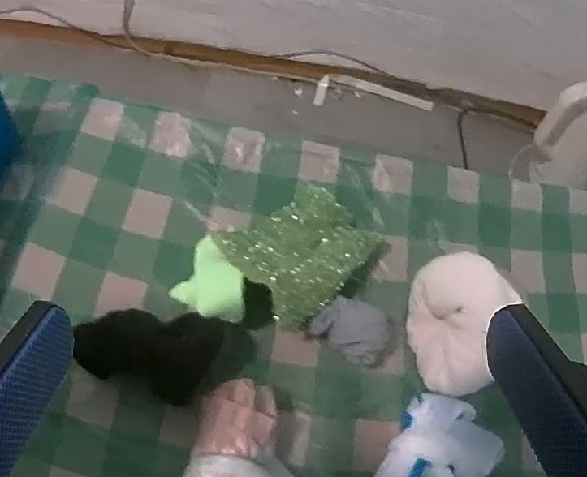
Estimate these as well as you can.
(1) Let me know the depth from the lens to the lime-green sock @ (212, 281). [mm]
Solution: 295 mm
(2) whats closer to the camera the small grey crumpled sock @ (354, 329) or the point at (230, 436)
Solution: the point at (230, 436)
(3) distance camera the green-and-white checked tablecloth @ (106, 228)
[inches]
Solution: 13.4 in
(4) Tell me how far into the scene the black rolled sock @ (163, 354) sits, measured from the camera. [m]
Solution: 0.278 m
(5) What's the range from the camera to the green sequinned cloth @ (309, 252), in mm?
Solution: 330 mm
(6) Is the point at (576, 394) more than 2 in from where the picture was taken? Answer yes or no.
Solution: yes
